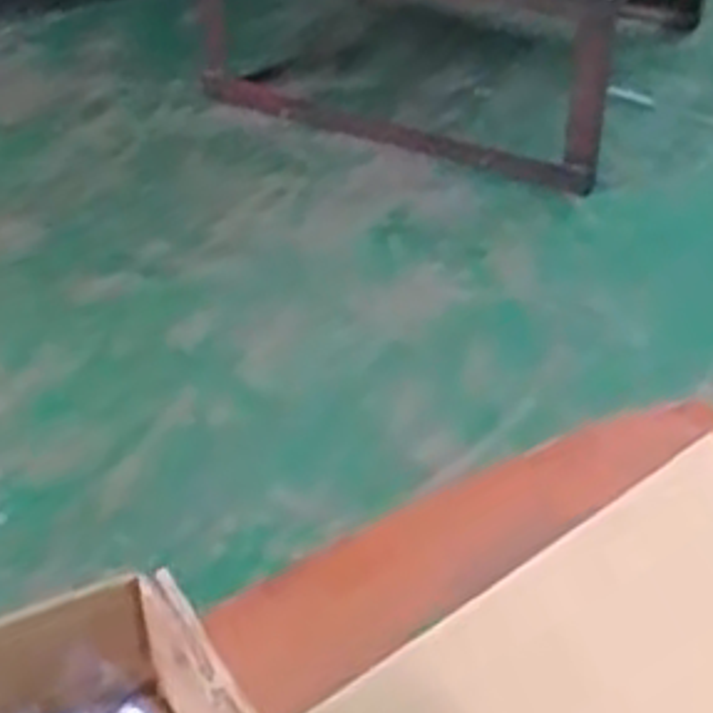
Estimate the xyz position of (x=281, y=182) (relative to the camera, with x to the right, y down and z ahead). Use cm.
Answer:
(-8.6, -20.2, 174.0)

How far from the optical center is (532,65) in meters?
1.924

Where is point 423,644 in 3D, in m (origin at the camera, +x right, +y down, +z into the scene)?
(0.024, 0.104, 0.554)

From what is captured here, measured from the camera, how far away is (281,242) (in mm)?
1664

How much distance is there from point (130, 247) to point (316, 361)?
259mm

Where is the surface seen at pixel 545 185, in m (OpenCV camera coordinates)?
(0.223, -0.202, 1.767)

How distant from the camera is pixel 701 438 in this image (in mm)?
627

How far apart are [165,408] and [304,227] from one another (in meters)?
0.313

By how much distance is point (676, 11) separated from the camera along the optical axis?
212.6 centimetres

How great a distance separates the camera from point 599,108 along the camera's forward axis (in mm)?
1790

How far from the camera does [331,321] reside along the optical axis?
158.4cm

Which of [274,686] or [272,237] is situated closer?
[274,686]

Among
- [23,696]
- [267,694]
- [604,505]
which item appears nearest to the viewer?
[23,696]

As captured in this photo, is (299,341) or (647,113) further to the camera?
(647,113)

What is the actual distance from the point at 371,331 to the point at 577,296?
24.4 centimetres

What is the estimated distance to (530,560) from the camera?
23.06 inches

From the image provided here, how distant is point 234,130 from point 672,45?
666 millimetres

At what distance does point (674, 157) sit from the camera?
5.965 ft

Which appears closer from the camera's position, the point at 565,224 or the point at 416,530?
the point at 416,530

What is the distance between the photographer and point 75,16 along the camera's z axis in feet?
6.673

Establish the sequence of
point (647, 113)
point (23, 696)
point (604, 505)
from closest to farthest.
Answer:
point (23, 696), point (604, 505), point (647, 113)

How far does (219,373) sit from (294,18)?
2.731 feet

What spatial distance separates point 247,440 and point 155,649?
101.6 cm
